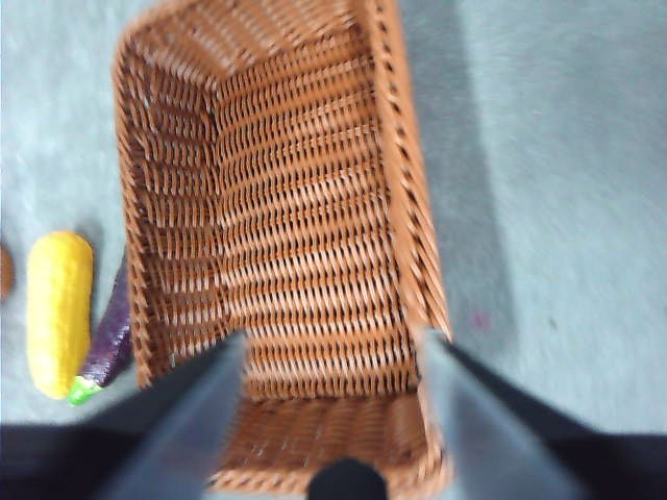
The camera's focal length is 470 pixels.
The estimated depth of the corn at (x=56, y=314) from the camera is three hundred sixty-eight millimetres.
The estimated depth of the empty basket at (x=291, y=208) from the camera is three hundred two millimetres.
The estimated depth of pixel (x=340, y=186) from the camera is two hundred ninety-one millimetres.
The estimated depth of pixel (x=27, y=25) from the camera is four hundred fifty-seven millimetres.
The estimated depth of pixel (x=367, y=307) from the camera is two hundred seventy-eight millimetres.
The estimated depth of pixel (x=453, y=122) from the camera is two hundred seventy-eight millimetres.
